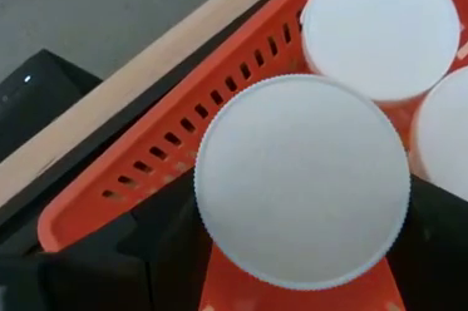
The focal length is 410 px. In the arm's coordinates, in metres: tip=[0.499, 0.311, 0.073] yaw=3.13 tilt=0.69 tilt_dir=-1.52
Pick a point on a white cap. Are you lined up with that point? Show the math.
White cap: pixel (301, 171)
Going straight down, the gripper lands at: (299, 181)
Error right in the image ≈ -0.001 m
Error up in the image ≈ -0.003 m
Image right, in the arm's axes = (cos(yaw), sin(yaw)) = (cos(3.13), sin(3.13)) = (-1.000, 0.012)
Image up, in the arm's axes = (-sin(yaw), cos(yaw)) = (-0.012, -1.000)
Move = error right × image right + error up × image up = -0.001 × (-1.000, 0.012) + (-0.003) × (-0.012, -1.000) = (0.001, 0.003) m
Goal = tip + move = (0.499, 0.311) + (0.001, 0.003) = (0.500, 0.314) m
Distance to move = √(0.001² + 0.003²) = 0.003 m
Lined up (within 0.02 m)? 0.003 < 0.02, so yes
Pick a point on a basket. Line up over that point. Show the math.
Basket: pixel (151, 156)
Going straight down, the gripper lands at: (299, 181)
Error right in the image ≈ -0.048 m
Error up in the image ≈ 0.011 m
Image right, in the arm's axes = (cos(yaw), sin(yaw)) = (cos(3.13), sin(3.13)) = (-1.000, 0.012)
Image up, in the arm's axes = (-sin(yaw), cos(yaw)) = (-0.012, -1.000)
Move = error right × image right + error up × image up = -0.048 × (-1.000, 0.012) + 0.011 × (-0.012, -1.000) = (0.048, -0.012) m
Goal = tip + move = (0.499, 0.311) + (0.048, -0.012) = (0.547, 0.299) m
Distance to move = √(0.048² + (-0.012)²) = 0.049 m
Lined up before the move (within 0.02 m)? 0.049 ≥ 0.02, so no
